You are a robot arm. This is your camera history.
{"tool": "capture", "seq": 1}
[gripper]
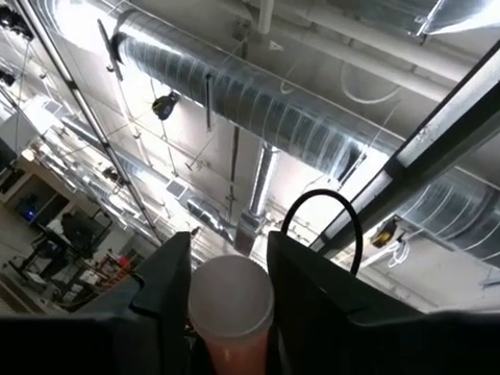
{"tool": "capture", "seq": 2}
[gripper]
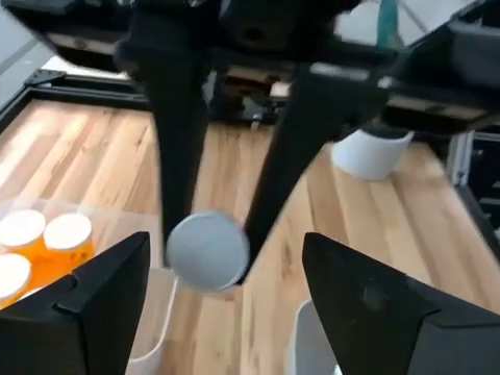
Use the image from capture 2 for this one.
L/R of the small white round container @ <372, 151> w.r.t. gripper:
Right
